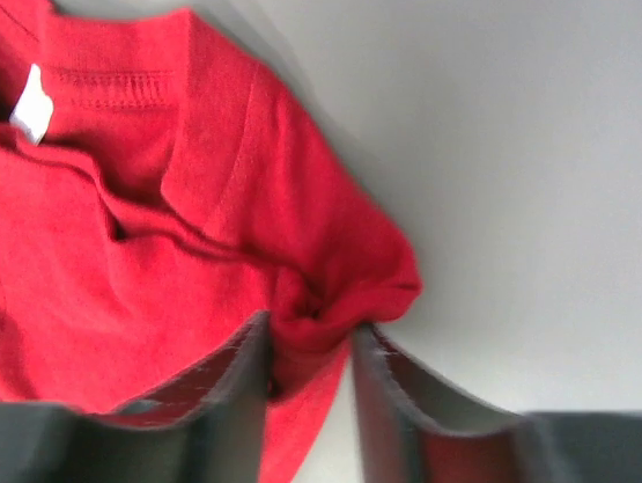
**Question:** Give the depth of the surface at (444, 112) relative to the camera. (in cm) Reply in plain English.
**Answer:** That's 12.6cm.

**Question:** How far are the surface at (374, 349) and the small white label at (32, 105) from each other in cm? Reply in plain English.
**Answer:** I get 14.3cm.

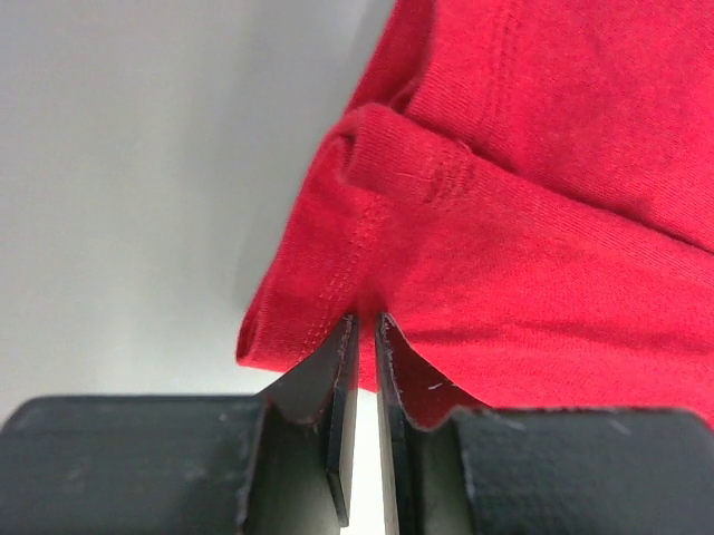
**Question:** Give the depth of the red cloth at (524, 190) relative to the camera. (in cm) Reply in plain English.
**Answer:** That's 10.2cm.

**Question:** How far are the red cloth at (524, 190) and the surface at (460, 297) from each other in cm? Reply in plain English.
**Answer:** I get 5.2cm.

